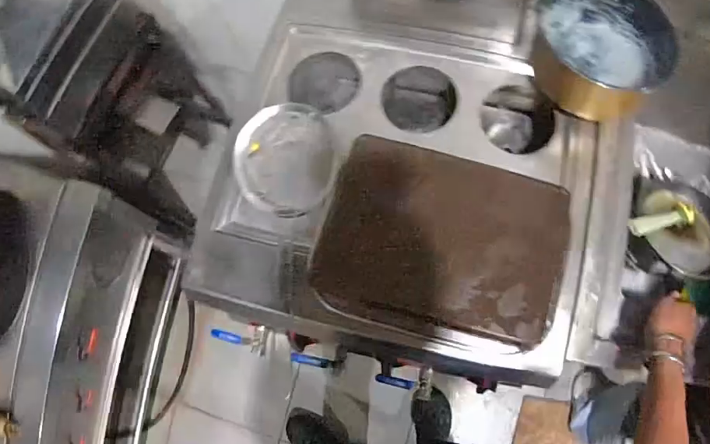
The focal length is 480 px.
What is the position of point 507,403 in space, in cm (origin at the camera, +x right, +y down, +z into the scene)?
(50.7, 60.8, 146.5)

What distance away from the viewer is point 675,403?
17.73 inches

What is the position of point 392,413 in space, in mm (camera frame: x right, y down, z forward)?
(122, 641, 1511)

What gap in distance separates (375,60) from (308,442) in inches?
47.38

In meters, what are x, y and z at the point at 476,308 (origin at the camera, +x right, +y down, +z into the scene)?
(0.159, 0.113, 0.604)

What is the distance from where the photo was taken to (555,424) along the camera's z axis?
1367mm

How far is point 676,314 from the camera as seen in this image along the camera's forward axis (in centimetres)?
53.3

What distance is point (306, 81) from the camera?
1.03 metres

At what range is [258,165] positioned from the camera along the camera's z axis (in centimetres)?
76.3

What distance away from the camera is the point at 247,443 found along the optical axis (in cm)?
152.8

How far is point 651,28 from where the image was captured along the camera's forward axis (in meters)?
0.66

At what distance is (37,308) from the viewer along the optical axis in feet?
3.08

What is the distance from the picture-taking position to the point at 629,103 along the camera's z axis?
0.71 m
